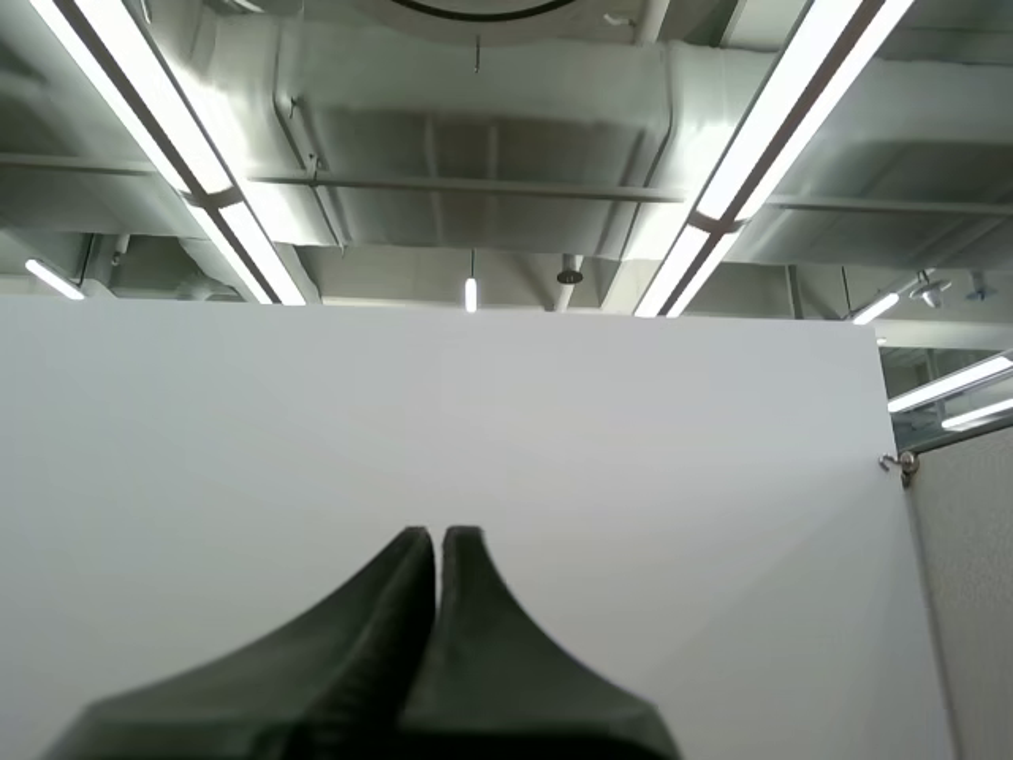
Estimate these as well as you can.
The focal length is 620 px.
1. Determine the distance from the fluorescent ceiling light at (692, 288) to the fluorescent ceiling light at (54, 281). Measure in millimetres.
3113 mm
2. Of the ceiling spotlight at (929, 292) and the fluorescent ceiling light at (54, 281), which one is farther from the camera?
the fluorescent ceiling light
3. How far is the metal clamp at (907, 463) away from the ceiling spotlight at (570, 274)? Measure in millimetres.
2588 mm
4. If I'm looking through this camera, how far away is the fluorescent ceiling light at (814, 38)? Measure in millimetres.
1428 mm
